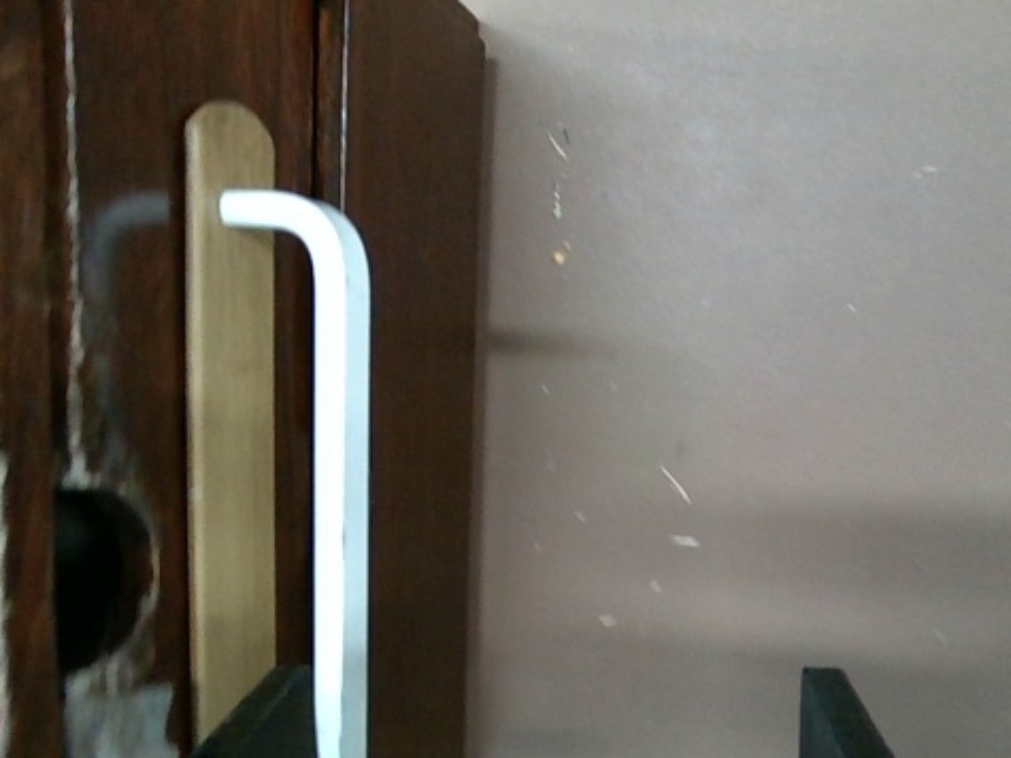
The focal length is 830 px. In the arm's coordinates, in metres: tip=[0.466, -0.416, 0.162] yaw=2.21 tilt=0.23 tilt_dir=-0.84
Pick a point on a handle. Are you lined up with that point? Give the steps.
Handle: pixel (343, 610)
Spot straight below the gripper: (681, 488)
Gap right in the picture ≈ -0.055 m
Gap up in the picture ≈ 0.008 m (measured parallel to the ground, though from here the point appears below the landing spot)
Picture right, in the arm's axes = (cos(yaw), sin(yaw)) = (cos(2.21), sin(2.21)) = (-0.597, 0.803)
Picture up, in the arm's axes = (-sin(yaw), cos(yaw)) = (-0.803, -0.597)
Move = gap right * picture right + gap up * picture up = -0.055 * (-0.597, 0.803) + 0.008 * (-0.803, -0.597) = (0.026, -0.049) m
New position = tip + move = (0.466, -0.416) + (0.026, -0.049) = (0.492, -0.465) m
Distance to move = sqrt(0.026^2 + (-0.049)^2) = 0.055 m
Lined up (within 0.02 m)? 0.055 >= 0.02, so no
